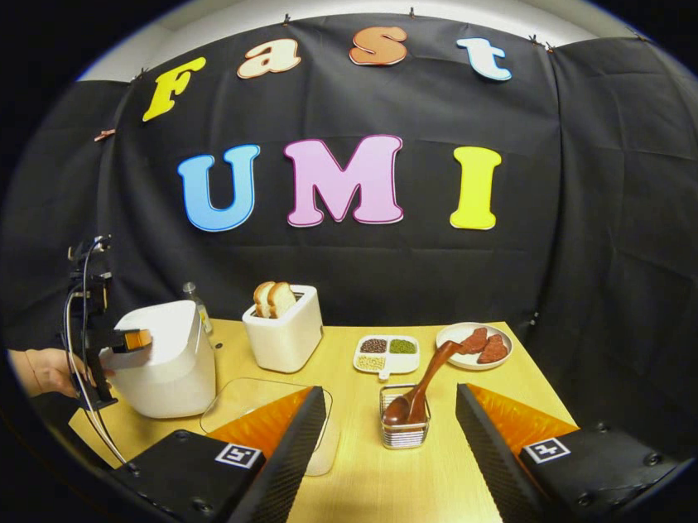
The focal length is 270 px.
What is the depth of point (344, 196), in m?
0.758
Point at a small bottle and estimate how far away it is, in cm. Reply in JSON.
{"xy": [189, 285], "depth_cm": 62.8}
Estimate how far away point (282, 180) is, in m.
0.729
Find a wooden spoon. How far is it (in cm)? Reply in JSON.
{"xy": [406, 412], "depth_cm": 34.2}
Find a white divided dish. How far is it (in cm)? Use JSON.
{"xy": [398, 362], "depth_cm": 57.3}
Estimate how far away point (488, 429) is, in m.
0.088
